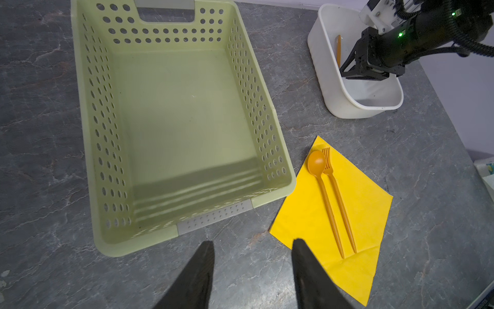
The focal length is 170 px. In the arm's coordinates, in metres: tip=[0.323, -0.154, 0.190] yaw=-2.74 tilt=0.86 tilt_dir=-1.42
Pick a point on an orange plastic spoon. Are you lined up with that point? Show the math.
Orange plastic spoon: at (316, 161)
Where the gripper would land if it went straight down: (215, 233)
Error right in the picture ≈ 0.173 m
Error up in the picture ≈ 0.109 m
Picture right, in the arm's axes = (cos(yaw), sin(yaw)) = (cos(-2.74), sin(-2.74)) = (-0.920, -0.391)
Picture up, in the arm's axes = (-sin(yaw), cos(yaw)) = (0.391, -0.920)
Move = error right × picture right + error up × picture up = 0.173 × (-0.920, -0.391) + 0.109 × (0.391, -0.920) = (-0.117, -0.168) m
New position = tip + move = (0.323, -0.154) + (-0.117, -0.168) = (0.206, -0.322) m
Length of the move = √((-0.117)² + (-0.168)²) = 0.205 m
Lined up (within 0.02 m)? 0.205 ≥ 0.02, so no
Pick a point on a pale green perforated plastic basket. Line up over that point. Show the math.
Pale green perforated plastic basket: at (88, 134)
Where the gripper would land if it went straight down: (215, 233)
Error right in the picture ≈ -0.138 m
Error up in the picture ≈ 0.091 m
Picture right, in the arm's axes = (cos(yaw), sin(yaw)) = (cos(-2.74), sin(-2.74)) = (-0.920, -0.391)
Picture up, in the arm's axes = (-sin(yaw), cos(yaw)) = (0.391, -0.920)
Move = error right × picture right + error up × picture up = -0.138 × (-0.920, -0.391) + 0.091 × (0.391, -0.920) = (0.163, -0.030) m
New position = tip + move = (0.323, -0.154) + (0.163, -0.030) = (0.486, -0.184) m
Length of the move = √(0.163² + (-0.030)²) = 0.166 m
Lined up to begin with (within 0.02 m)? 0.166 ≥ 0.02, so no
